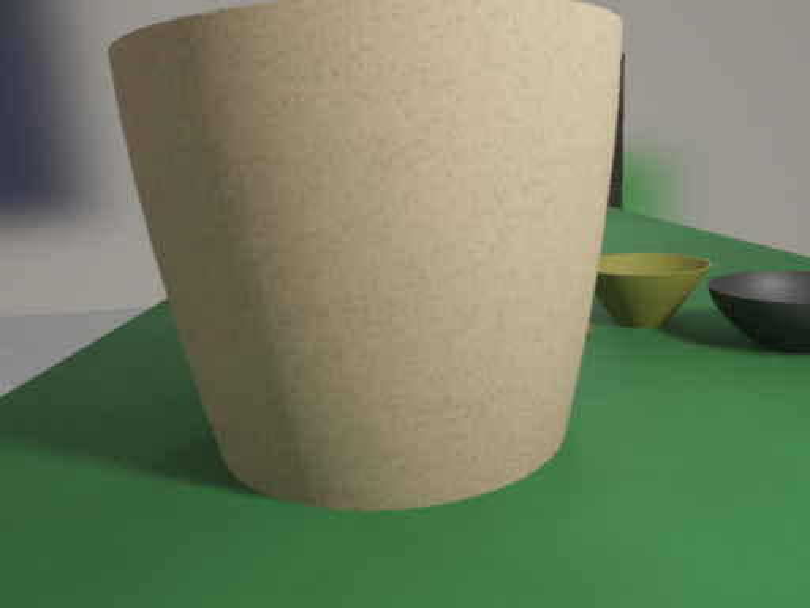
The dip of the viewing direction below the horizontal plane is 13 degrees.
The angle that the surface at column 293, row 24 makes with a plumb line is 2 degrees.
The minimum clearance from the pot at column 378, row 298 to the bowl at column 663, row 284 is 10.4 centimetres.
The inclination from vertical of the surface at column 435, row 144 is 5 degrees.
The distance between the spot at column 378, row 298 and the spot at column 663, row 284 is 29.1 centimetres.
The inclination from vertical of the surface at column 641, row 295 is 33 degrees.
